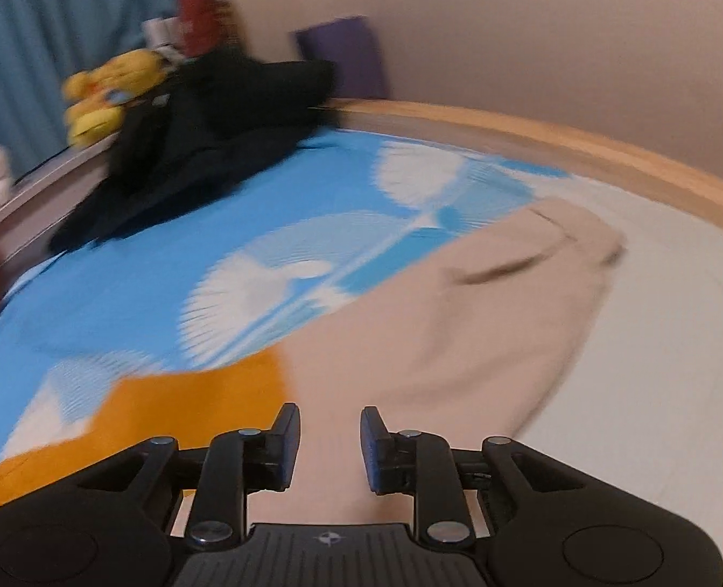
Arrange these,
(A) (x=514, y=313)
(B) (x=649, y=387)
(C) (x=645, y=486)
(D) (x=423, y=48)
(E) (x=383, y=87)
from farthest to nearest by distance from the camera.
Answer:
(E) (x=383, y=87) > (D) (x=423, y=48) > (A) (x=514, y=313) > (B) (x=649, y=387) > (C) (x=645, y=486)

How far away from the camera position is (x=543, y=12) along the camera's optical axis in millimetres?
612

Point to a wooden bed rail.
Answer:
(603,148)

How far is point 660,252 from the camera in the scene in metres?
0.35

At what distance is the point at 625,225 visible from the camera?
398mm

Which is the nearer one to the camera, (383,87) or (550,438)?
(550,438)

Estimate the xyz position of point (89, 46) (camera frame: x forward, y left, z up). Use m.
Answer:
(1.233, 1.174, 1.140)

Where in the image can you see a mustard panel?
(183, 406)

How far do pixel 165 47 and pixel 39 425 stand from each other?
1483mm

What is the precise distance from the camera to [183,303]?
1.556ft

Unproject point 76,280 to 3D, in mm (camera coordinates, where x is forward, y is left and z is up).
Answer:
(624, 536, 33)

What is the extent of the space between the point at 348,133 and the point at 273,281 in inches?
17.67

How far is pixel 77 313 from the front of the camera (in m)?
0.53

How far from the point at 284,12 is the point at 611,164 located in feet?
3.65

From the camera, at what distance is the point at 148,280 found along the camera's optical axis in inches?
21.45

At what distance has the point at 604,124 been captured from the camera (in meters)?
0.68

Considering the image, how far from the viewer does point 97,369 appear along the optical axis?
413mm

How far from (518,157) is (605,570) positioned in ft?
1.94

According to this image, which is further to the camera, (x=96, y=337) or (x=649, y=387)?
(x=96, y=337)
